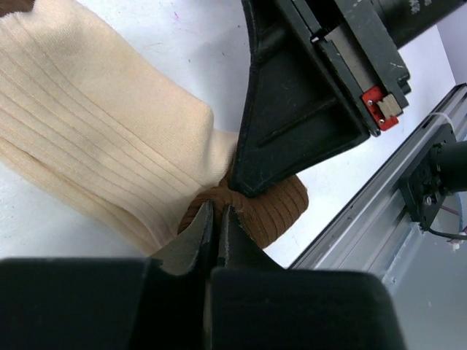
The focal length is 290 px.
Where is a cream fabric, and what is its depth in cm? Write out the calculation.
Pixel: (98, 127)
Endpoints: (40, 186), (142, 58)
Span in pixels = √((142 - 40)² + (186 - 58)²) = 164 px
Real span ≈ 8.6 cm
Distance from the camera = focal length × real span / span in pixels = 290 × 8.6 / 164 = 15.2 cm
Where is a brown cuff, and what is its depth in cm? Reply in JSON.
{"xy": [266, 215], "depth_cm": 15.8}
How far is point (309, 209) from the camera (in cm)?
22.7
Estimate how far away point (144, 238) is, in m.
0.15
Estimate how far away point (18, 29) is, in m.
0.12
